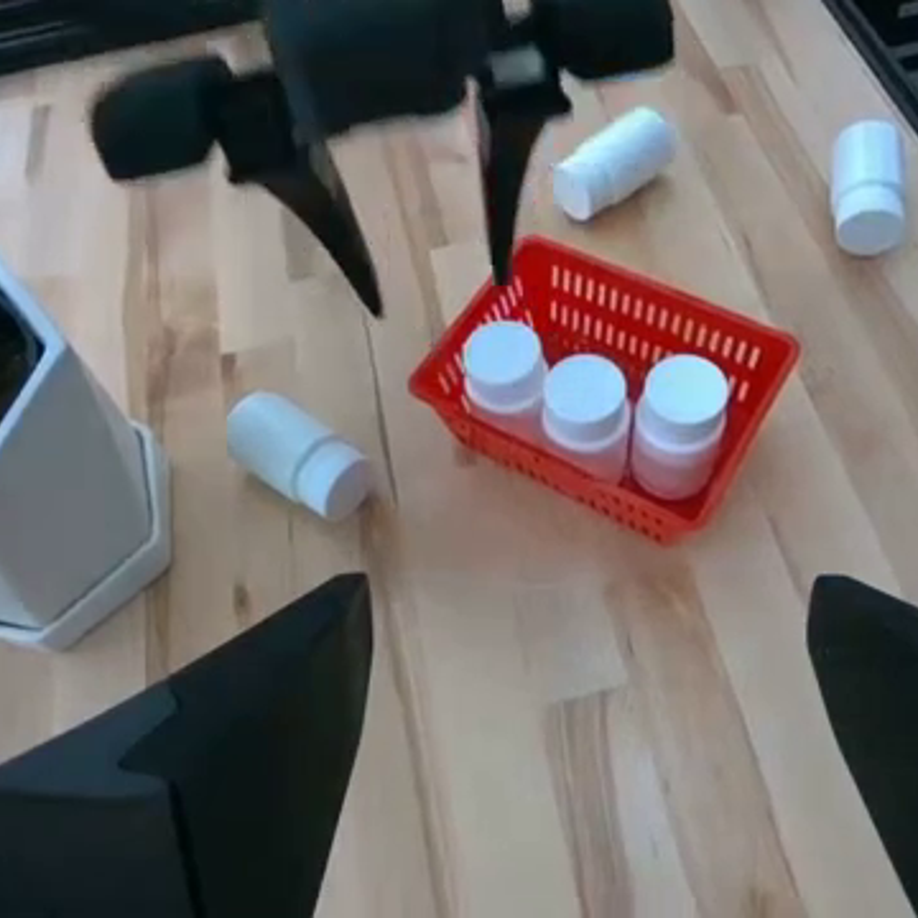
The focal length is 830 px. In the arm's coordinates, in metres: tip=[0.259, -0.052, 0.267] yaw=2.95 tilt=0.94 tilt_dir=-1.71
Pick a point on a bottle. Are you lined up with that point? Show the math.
Bottle: pixel (679, 406)
Spot straight below the gripper: (594, 884)
Gap right in the image ≈ 0.045 m
Gap up in the image ≈ 0.172 m
Image right, in the arm's axes = (cos(yaw), sin(yaw)) = (cos(2.95), sin(2.95)) = (-0.982, 0.190)
Image up, in the arm's axes = (-sin(yaw), cos(yaw)) = (-0.190, -0.982)
Move = gap right * image right + gap up * image up = 0.045 * (-0.982, 0.190) + 0.172 * (-0.190, -0.982) = (-0.077, -0.160) m
Goal = tip + move = (0.259, -0.052) + (-0.077, -0.160) = (0.182, -0.212) m
Distance to move = sqrt((-0.077)^2 + (-0.160)^2) = 0.178 m
Lined up (within 0.02 m)? 0.178 >= 0.02, so no
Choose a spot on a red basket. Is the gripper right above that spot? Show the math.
Red basket: pixel (600, 309)
Spot straight below the gripper: (594, 884)
Gap right in the image ≈ 0.017 m
Gap up in the image ≈ 0.267 m
Image right, in the arm's axes = (cos(yaw), sin(yaw)) = (cos(2.95), sin(2.95)) = (-0.982, 0.190)
Image up, in the arm's axes = (-sin(yaw), cos(yaw)) = (-0.190, -0.982)
Move = gap right * image right + gap up * image up = 0.017 * (-0.982, 0.190) + 0.267 * (-0.190, -0.982) = (-0.067, -0.259) m
Goal = tip + move = (0.259, -0.052) + (-0.067, -0.259) = (0.192, -0.311) m
Distance to move = sqrt((-0.067)^2 + (-0.259)^2) = 0.268 m
Lined up (within 0.02 m)? 0.268 >= 0.02, so no
